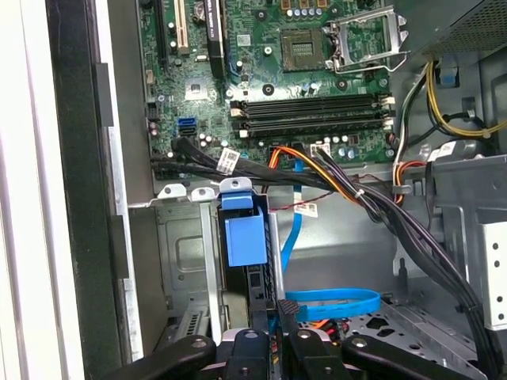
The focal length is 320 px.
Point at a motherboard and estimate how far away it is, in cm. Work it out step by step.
Location: (250, 77)
Opposite edges: (145, 82), (388, 82)
Apparent span = 388 - 145 = 243 px
Physical span ≈ 24.3 cm
Distance from the camera = focal length × physical span / apparent span = 320 × 24.3 / 243 = 32.0 cm
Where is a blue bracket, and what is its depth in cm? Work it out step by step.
Location: (245, 231)
Opposite edges: (240, 192), (249, 265)
Apparent span = √((249 - 240)² + (265 - 192)²) = 74 px
Physical span ≈ 4.0 cm
Distance from the camera = focal length × physical span / apparent span = 320 × 4.0 / 74 = 17.3 cm
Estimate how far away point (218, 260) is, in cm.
17.4
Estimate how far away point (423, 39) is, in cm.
27.2
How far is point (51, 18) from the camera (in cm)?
14.8
